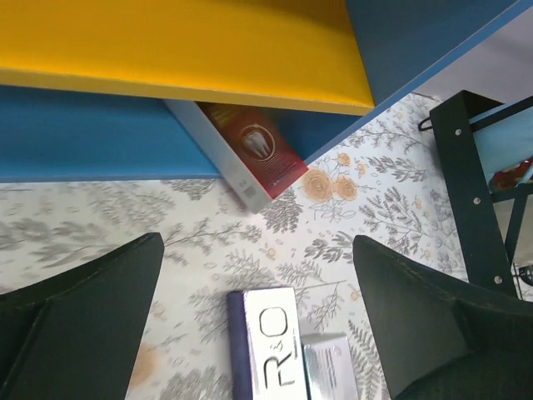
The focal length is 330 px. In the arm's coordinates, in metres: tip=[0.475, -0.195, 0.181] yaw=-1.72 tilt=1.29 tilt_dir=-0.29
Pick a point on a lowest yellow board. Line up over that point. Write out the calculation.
Lowest yellow board: at (271, 53)
Going straight down, the gripper lands at: (178, 284)
Offset right in the picture ≈ 0.011 m
Offset up in the picture ≈ 0.125 m
Picture right, in the arm's axes = (cos(yaw), sin(yaw)) = (cos(-1.72), sin(-1.72)) = (-0.149, -0.989)
Picture up, in the arm's axes = (-sin(yaw), cos(yaw)) = (0.989, -0.149)
Move = offset right × picture right + offset up × picture up = 0.011 × (-0.149, -0.989) + 0.125 × (0.989, -0.149) = (0.122, -0.030) m
Goal = tip + move = (0.475, -0.195) + (0.122, -0.030) = (0.597, -0.225) m
Length of the move = √(0.122² + (-0.030)²) = 0.126 m
Lined up to begin with (within 0.02 m)? 0.126 ≥ 0.02, so no
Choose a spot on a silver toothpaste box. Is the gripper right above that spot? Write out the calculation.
Silver toothpaste box: at (267, 360)
Going straight down, the gripper lands at: (178, 284)
Offset right in the picture ≈ 0.066 m
Offset up in the picture ≈ -0.058 m
Picture right, in the arm's axes = (cos(yaw), sin(yaw)) = (cos(-1.72), sin(-1.72)) = (-0.149, -0.989)
Picture up, in the arm's axes = (-sin(yaw), cos(yaw)) = (0.989, -0.149)
Move = offset right × picture right + offset up × picture up = 0.066 × (-0.149, -0.989) + (-0.058) × (0.989, -0.149) = (-0.067, -0.057) m
Goal = tip + move = (0.475, -0.195) + (-0.067, -0.057) = (0.408, -0.252) m
Length of the move = √((-0.067)² + (-0.057)²) = 0.088 m
Lined up (within 0.02 m)? 0.088 ≥ 0.02, so no
